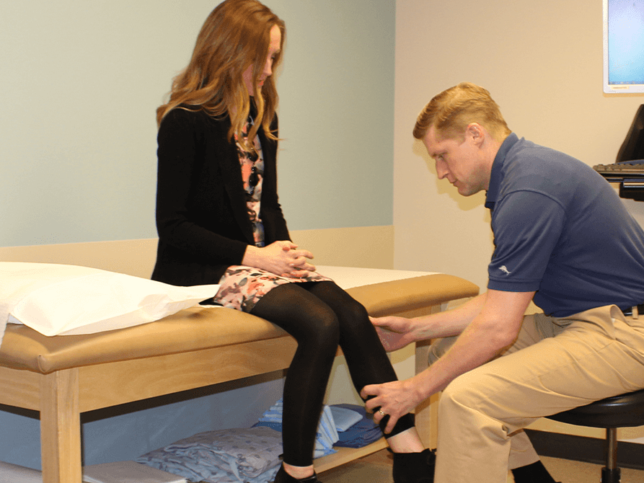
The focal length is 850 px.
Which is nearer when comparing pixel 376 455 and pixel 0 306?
pixel 0 306

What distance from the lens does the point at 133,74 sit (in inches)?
90.1

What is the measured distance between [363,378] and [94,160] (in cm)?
92

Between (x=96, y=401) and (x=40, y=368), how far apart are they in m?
0.15

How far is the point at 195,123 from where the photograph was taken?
6.26ft

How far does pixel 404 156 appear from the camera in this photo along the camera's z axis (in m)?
3.33

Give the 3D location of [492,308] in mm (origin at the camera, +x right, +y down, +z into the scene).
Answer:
(326, 128, 1606)

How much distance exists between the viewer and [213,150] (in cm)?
193

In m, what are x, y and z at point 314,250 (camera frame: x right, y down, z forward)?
(-0.02, 0.03, 2.91)

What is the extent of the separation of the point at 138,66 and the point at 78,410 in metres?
1.11

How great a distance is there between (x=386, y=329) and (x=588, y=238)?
1.75 feet

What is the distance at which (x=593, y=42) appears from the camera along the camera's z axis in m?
2.90

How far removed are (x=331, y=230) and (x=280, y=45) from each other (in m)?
1.04

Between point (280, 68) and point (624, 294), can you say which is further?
point (280, 68)

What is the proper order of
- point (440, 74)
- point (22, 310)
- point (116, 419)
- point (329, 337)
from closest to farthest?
point (22, 310), point (329, 337), point (116, 419), point (440, 74)

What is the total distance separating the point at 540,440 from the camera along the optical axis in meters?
3.06

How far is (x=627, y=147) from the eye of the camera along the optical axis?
8.67 ft

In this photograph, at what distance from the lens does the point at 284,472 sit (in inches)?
67.2

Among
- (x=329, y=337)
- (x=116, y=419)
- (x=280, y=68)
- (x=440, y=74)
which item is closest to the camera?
(x=329, y=337)

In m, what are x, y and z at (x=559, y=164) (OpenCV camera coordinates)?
(0.47, -0.15, 1.65)

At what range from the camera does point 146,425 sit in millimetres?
2403

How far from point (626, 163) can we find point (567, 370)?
43.8 inches

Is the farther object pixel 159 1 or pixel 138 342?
pixel 159 1
